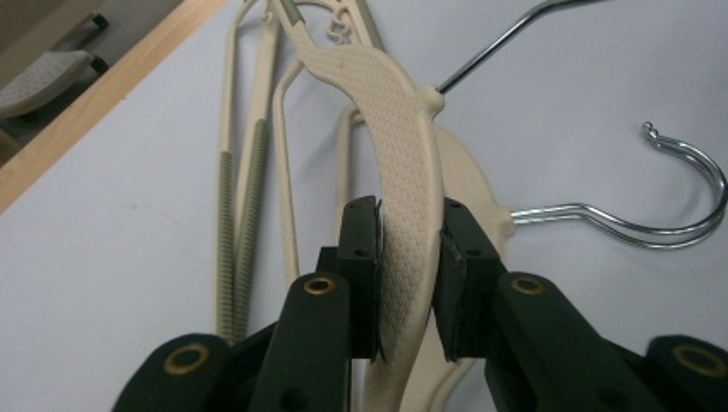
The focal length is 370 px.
Prompt: Which is nearer in depth, pixel (x=390, y=136) or pixel (x=539, y=292)?
Response: Pixel (x=539, y=292)

Prompt: depth of pixel (x=692, y=301)
Response: ~127 millimetres

Prompt: Let me check the distance from pixel (x=390, y=136) to pixel (x=340, y=88).
Response: ~31 millimetres

Prompt: How much is the distance from pixel (x=241, y=91) to pixel (x=539, y=292)?
Response: ~229 millimetres

Prompt: Depth reading at pixel (x=340, y=88)?
Response: ~113 millimetres

Prompt: Pixel (x=241, y=91) — depth?
Response: ~244 millimetres

